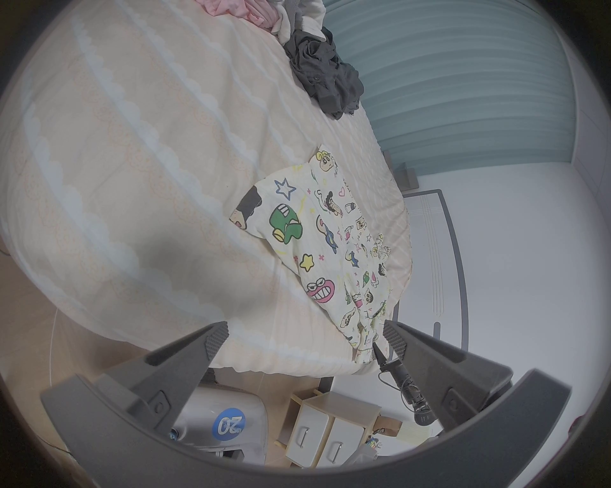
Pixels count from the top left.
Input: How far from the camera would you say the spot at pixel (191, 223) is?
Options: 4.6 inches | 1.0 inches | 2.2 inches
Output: 4.6 inches
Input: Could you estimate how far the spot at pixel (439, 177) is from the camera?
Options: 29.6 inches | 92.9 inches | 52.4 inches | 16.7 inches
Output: 52.4 inches
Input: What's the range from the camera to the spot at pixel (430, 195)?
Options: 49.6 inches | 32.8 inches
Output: 49.6 inches
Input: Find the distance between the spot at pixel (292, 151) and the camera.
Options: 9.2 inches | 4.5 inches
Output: 9.2 inches
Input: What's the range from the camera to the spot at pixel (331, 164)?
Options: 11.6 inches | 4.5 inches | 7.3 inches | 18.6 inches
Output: 11.6 inches
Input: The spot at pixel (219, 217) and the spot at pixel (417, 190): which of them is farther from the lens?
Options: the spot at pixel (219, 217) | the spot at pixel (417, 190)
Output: the spot at pixel (417, 190)
